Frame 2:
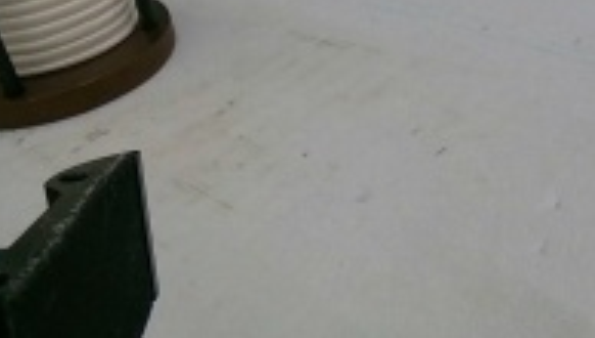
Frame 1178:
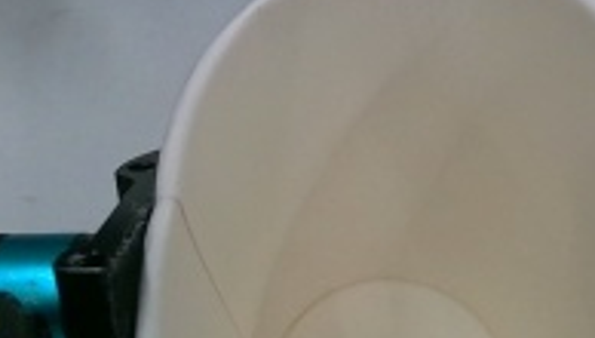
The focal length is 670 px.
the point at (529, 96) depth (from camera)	9.7 cm
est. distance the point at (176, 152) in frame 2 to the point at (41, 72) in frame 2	7.8 cm
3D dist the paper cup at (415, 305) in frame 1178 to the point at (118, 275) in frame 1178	7.5 cm
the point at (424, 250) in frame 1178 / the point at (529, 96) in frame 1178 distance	4.2 cm
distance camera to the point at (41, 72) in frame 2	27.5 cm
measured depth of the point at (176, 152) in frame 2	23.6 cm
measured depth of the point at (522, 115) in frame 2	22.1 cm
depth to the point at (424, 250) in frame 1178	12.7 cm
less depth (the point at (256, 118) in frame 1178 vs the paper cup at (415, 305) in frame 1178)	the point at (256, 118) in frame 1178
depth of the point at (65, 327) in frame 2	7.8 cm
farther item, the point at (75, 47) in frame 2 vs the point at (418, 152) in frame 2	the point at (75, 47) in frame 2
